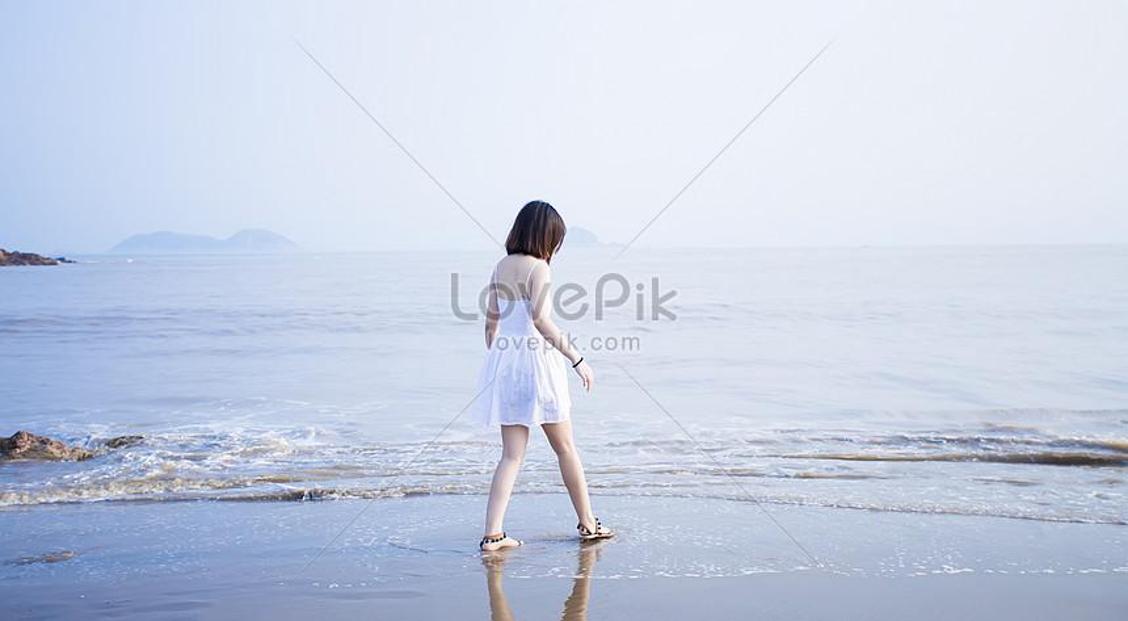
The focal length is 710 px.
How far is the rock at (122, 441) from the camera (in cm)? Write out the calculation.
Edges: (104, 446), (145, 437)
Physical span: about 36.0 cm
Span in pixels = sqrt((145 - 104)^2 + (446 - 437)^2) = 42 px
Distance from the camera = focal length * physical span / span in pixels = 710 * 36.0 / 42 = 608.6 cm
